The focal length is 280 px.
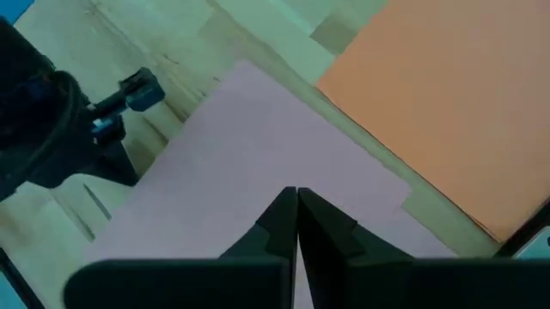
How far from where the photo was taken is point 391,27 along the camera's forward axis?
0.281 metres

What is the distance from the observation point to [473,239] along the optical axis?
253 millimetres

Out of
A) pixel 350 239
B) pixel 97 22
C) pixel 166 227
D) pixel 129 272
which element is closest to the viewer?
pixel 129 272

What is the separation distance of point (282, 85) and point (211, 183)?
0.131 meters

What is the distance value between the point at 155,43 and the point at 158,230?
0.222 m

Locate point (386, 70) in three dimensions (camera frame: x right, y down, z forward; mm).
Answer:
(112, -85, 278)

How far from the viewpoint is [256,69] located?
1.008 ft

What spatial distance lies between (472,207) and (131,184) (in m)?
0.354

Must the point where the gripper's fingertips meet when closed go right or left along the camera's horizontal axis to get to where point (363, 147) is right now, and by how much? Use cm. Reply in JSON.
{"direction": "right", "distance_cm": 7.8}

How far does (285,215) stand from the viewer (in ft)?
0.252

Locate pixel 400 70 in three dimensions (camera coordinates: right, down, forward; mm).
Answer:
(126, -84, 275)

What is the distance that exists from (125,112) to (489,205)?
1.303 feet

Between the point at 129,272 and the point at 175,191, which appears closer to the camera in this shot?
the point at 129,272

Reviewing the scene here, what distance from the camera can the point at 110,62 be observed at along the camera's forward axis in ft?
1.129

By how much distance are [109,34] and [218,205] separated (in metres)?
0.258

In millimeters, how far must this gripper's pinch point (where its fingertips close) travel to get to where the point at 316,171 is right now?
178

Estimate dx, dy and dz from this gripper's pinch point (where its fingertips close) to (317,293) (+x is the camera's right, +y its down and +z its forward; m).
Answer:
(0.002, 0.021, -0.030)

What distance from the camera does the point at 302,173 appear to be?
0.940ft

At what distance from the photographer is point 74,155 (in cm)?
24.8

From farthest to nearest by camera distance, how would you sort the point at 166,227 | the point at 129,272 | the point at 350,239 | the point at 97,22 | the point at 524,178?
the point at 97,22, the point at 166,227, the point at 524,178, the point at 350,239, the point at 129,272

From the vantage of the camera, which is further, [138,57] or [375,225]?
[138,57]

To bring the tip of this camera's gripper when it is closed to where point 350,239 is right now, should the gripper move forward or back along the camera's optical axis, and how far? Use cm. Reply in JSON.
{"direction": "back", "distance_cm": 4.4}

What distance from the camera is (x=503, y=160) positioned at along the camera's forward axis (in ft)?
0.820

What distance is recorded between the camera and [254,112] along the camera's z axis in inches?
11.95

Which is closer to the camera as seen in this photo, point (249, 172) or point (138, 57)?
point (249, 172)

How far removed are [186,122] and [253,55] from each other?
0.349ft

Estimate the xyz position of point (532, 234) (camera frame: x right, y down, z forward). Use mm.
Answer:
(221, 68, 236)
